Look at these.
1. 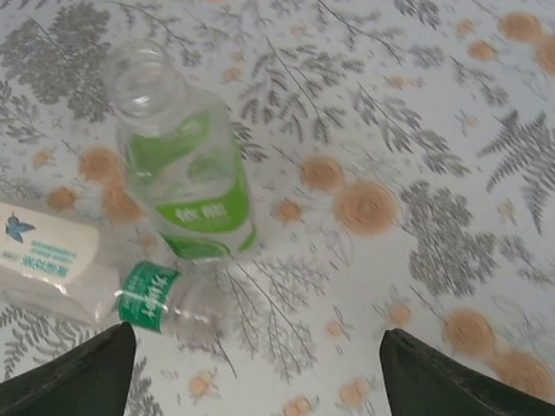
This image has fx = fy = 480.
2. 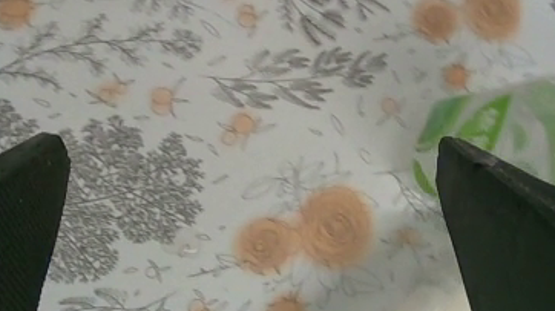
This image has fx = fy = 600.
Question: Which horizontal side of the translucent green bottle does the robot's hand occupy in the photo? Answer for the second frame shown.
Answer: left

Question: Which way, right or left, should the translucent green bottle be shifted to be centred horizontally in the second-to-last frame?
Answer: right

